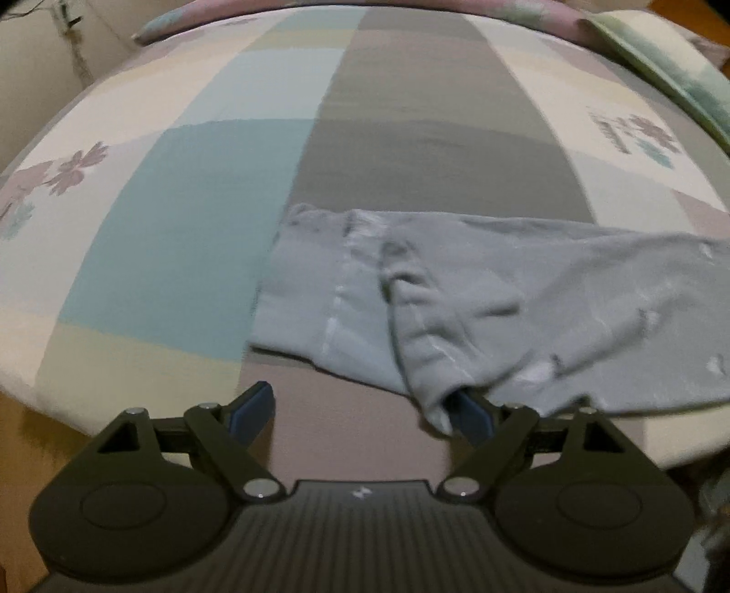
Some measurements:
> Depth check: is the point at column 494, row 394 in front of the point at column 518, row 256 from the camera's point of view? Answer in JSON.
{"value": true}
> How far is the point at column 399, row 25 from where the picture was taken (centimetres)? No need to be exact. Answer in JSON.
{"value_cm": 47}
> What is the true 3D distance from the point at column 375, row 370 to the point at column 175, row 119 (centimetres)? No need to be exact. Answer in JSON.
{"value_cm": 36}
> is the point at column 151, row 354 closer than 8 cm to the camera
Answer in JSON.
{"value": false}
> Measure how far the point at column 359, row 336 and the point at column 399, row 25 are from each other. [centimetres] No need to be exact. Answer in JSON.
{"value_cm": 63}
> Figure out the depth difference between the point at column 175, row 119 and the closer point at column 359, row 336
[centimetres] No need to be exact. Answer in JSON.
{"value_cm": 14}
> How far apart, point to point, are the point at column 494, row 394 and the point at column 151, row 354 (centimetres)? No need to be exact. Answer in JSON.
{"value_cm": 19}
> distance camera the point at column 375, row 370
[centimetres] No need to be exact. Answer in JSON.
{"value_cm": 16}
